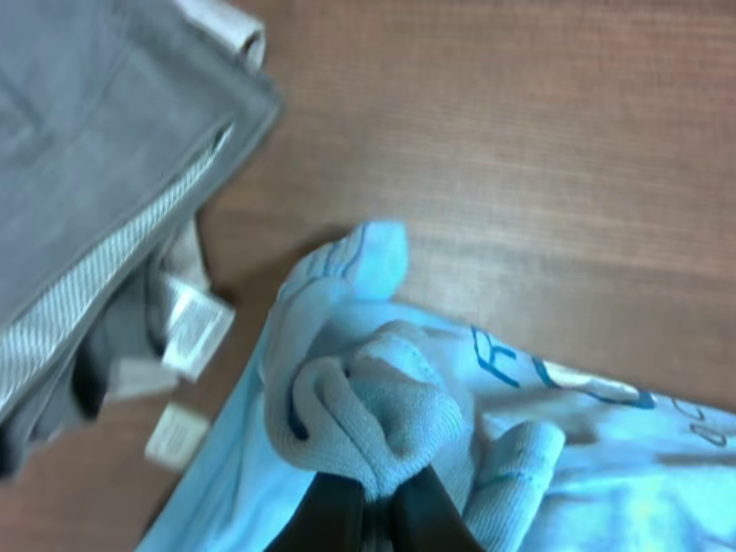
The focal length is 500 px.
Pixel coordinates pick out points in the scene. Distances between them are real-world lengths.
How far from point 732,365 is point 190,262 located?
0.30 metres

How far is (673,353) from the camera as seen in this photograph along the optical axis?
26.9 cm

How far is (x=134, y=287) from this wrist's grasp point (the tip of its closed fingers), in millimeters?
148

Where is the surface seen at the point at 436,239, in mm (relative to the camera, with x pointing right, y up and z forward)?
(36, 19, 263)

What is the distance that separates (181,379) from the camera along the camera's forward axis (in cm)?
25.4

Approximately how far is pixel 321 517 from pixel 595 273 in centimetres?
24.6

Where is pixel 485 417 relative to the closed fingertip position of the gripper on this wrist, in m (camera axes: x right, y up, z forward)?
(0.059, -0.039, 0.158)

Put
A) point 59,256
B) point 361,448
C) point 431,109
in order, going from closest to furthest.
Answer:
point 361,448
point 59,256
point 431,109

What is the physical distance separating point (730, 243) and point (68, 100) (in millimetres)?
326

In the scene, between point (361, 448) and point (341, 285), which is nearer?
point (361, 448)

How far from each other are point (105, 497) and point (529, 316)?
0.24 m

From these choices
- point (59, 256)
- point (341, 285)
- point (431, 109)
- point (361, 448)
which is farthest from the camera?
point (431, 109)

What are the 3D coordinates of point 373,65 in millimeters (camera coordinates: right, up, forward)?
(3, 112, 264)

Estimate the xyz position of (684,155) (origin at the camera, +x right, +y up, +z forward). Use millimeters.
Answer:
(177, 67, 272)

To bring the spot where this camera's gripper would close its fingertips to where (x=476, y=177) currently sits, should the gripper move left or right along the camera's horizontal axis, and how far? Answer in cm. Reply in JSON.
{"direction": "right", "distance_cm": 5.6}

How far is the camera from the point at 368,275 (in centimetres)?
25.2

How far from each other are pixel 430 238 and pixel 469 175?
4.0cm

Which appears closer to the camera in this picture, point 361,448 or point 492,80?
point 361,448

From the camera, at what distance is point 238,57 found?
0.20 m

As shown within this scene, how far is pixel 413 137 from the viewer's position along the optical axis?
0.866 ft

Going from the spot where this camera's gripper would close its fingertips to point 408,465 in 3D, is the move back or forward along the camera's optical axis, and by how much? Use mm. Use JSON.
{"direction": "back", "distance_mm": 19}

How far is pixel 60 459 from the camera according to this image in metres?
0.25

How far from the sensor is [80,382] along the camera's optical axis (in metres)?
0.20

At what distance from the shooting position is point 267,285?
0.26m

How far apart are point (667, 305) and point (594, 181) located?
0.263 feet

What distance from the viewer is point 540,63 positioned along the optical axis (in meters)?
0.27

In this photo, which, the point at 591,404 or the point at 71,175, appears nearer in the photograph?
the point at 71,175
